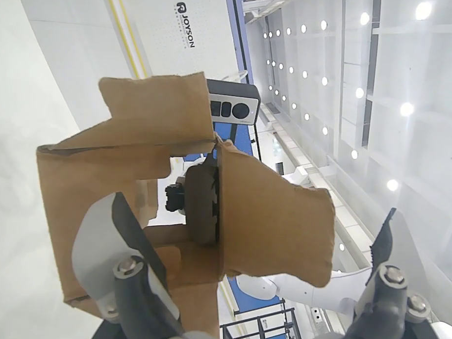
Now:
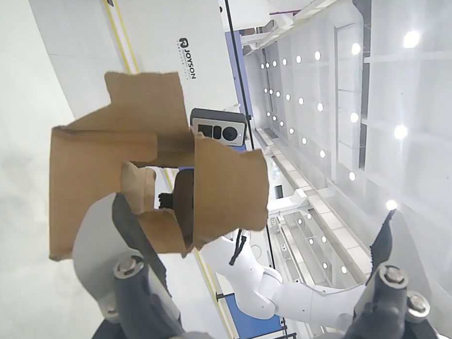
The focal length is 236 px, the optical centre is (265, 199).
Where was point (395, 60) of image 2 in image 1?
[406, 32]
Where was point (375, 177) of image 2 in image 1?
[377, 155]
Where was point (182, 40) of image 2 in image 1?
[179, 5]
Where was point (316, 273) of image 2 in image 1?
hidden
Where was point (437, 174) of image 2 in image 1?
[441, 154]
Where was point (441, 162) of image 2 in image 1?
[446, 142]
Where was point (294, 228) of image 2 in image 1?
hidden
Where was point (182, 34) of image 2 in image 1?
out of view
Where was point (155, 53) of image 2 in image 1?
[150, 20]
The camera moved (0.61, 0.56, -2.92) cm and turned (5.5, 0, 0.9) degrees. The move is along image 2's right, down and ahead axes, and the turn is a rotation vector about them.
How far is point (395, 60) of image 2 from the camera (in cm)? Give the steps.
Same point in image 1: (406, 32)
Lens distortion: too large to triangulate
Estimated depth ≈ 434.3 cm
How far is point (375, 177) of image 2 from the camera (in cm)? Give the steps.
Same point in image 1: (377, 155)
Lens distortion: small
Corrected for the turn = (377, 155) rotated by (-5.5, 0, -0.9) degrees = (375, 176)
Parallax in y = 176 − 177 = -1 px, too small to triangulate
Estimated depth ≈ 553.0 cm
